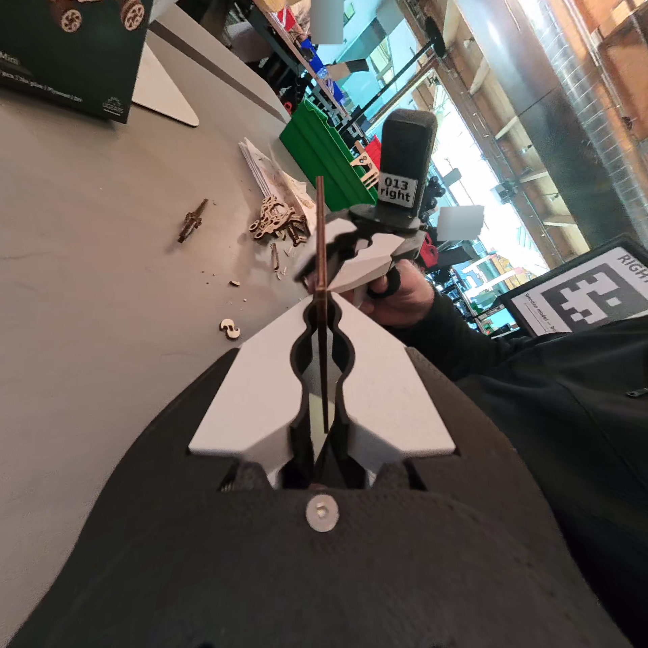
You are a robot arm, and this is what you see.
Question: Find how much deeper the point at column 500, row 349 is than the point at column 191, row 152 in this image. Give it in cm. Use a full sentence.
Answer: The point at column 500, row 349 sits deeper in the scene than the point at column 191, row 152, by 9.0 cm.

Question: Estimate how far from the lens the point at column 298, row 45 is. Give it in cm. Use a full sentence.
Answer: Measured from the camera, the point at column 298, row 45 is 255.0 cm away.

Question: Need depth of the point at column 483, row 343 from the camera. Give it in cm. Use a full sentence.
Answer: The distance from the camera to the point at column 483, row 343 comes out to 41.3 cm.

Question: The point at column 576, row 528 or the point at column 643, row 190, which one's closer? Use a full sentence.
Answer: Of the point at column 643, row 190 and the point at column 576, row 528, nearest the camera position is the point at column 576, row 528.

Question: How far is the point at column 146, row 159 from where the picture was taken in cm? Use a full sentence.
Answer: The camera sees the point at column 146, row 159 at a depth of 25.9 cm.

